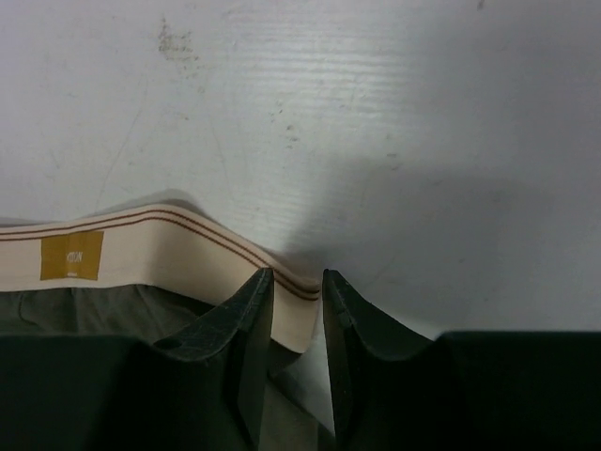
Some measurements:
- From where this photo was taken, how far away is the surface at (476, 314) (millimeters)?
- 140 millimeters, roughly.
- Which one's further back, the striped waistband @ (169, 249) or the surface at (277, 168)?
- The striped waistband @ (169, 249) is further.
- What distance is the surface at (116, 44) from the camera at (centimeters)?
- Looks like 14.5 centimeters.
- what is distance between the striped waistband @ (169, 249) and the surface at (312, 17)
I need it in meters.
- It comes to 0.113 meters.
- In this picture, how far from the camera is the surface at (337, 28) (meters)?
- Close to 0.118 meters.
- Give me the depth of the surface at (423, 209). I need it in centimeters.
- Around 13.2 centimeters.
